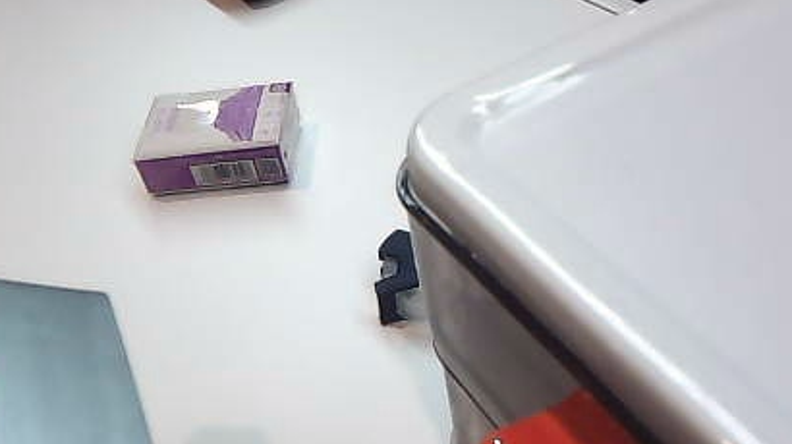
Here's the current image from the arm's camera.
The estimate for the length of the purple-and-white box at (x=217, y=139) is 8.0 centimeters.
